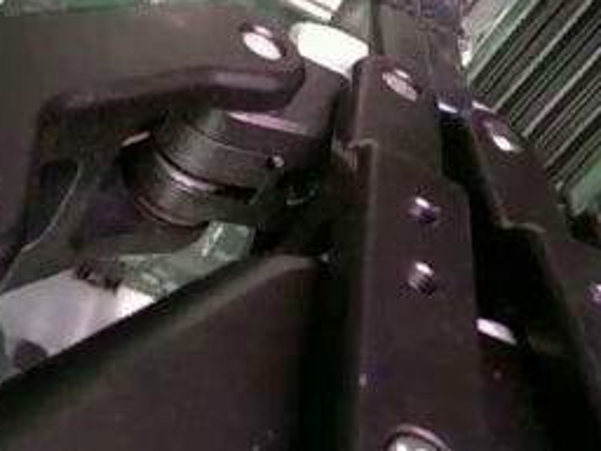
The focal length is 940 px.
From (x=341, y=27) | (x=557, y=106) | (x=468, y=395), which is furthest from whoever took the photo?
(x=557, y=106)

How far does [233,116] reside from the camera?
0.351ft

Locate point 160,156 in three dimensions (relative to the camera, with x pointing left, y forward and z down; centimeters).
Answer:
(1.6, 10.9, -0.8)

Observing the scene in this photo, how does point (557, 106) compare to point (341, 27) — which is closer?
point (341, 27)

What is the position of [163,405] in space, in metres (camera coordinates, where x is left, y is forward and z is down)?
(0.010, 0.070, 0.013)

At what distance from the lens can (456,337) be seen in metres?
0.079

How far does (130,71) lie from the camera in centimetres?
9.5

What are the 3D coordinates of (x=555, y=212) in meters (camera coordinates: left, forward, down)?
(-0.030, 0.111, -0.002)

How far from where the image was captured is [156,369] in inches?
2.82

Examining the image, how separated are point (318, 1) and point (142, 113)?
0.338 ft

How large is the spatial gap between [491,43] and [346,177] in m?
0.115

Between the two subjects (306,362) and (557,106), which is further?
(557,106)

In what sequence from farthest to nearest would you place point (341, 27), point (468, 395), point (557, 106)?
point (557, 106), point (341, 27), point (468, 395)

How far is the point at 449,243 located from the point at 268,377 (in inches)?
0.96

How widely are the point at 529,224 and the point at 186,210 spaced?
3.9 cm

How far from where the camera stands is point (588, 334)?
88 mm

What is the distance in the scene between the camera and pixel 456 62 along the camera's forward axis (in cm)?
13.8

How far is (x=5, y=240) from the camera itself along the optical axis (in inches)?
2.83

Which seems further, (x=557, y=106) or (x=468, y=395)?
(x=557, y=106)

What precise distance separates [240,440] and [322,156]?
0.050 m

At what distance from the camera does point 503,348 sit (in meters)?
0.094

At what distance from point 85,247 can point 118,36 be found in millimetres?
23

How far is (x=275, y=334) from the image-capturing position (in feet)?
0.265
